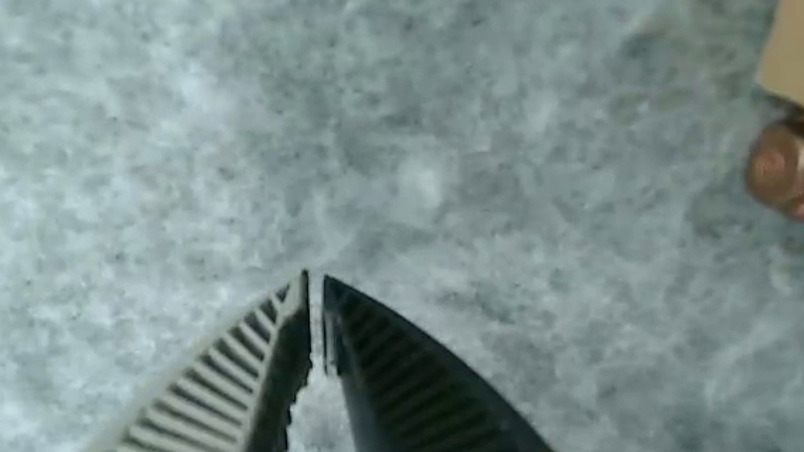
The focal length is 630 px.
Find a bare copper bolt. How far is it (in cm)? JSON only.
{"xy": [789, 157], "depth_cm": 10.4}
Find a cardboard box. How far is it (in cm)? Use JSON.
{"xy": [794, 57], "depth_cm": 9.4}
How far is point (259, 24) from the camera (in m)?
0.098
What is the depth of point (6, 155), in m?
0.106
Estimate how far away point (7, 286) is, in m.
0.119
